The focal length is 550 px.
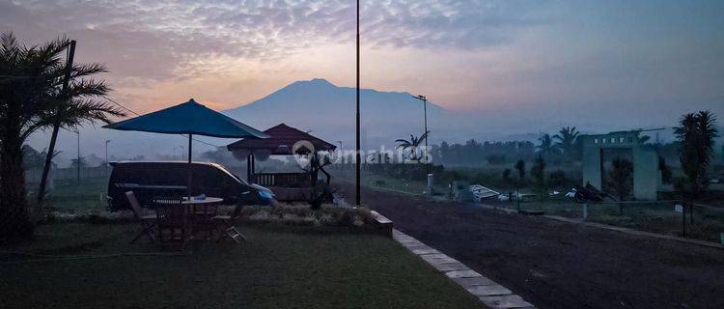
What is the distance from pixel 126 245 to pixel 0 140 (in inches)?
107

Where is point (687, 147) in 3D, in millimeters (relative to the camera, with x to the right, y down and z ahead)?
(12413, -276, 21062)

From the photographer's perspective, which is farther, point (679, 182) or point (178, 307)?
point (679, 182)

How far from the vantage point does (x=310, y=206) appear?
13.2 metres

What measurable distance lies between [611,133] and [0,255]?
26.3 meters

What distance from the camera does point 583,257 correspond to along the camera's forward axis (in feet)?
32.6

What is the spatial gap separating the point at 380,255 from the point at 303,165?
1729 cm

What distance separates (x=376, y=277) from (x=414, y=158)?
4493cm

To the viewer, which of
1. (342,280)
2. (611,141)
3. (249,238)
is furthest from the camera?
(611,141)

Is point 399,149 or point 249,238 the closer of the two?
point 249,238

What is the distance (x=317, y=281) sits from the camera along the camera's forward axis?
21.2 ft

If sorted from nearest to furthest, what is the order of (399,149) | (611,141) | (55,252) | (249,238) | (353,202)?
(55,252) → (249,238) → (353,202) → (611,141) → (399,149)

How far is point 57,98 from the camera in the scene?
9516mm

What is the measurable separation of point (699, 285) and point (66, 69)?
10.7m

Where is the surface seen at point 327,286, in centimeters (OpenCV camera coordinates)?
(-39, 149, 624)

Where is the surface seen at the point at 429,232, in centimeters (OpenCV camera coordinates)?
(166, 193, 1370)

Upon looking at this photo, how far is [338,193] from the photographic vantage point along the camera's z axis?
26406 mm

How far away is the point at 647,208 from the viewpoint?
2130 centimetres

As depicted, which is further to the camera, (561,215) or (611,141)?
(611,141)

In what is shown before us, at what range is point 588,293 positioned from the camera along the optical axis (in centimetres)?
713

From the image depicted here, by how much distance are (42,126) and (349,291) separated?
6.61 meters

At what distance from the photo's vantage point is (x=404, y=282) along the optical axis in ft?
21.5

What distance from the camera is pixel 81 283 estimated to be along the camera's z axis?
613 cm
